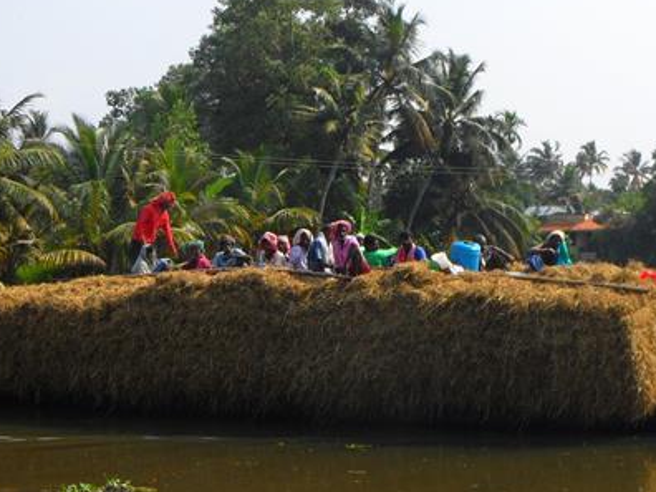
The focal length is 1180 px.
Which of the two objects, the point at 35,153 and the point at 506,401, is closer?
the point at 506,401

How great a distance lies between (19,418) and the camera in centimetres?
1547

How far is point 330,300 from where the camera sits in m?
13.7

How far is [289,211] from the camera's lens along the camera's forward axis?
113 feet

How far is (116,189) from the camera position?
104ft

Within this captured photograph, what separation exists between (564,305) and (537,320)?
33 cm

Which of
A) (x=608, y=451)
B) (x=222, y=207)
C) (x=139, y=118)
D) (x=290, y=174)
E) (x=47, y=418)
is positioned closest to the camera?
(x=608, y=451)

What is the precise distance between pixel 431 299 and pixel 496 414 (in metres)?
1.50

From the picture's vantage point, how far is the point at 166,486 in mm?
11297

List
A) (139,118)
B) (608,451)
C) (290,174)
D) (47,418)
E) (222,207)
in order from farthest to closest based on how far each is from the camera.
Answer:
1. (139,118)
2. (290,174)
3. (222,207)
4. (47,418)
5. (608,451)

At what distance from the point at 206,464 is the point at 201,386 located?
2225 mm

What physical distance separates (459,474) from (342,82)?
104ft

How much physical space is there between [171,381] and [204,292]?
1.19 metres

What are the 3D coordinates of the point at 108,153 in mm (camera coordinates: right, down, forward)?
(-5848, -2476, 31613)

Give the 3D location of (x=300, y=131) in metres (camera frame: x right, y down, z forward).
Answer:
(-1.01, -4.24, 43.64)

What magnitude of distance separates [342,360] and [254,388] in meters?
1.25

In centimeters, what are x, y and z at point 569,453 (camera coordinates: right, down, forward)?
(255, 219, 1240)

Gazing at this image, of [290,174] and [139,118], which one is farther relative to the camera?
[139,118]

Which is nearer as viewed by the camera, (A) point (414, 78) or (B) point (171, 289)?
(B) point (171, 289)

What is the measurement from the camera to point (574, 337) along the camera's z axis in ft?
41.0

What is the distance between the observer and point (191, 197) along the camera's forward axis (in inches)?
1218

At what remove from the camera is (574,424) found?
42.5ft

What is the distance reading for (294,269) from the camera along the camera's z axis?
1458cm
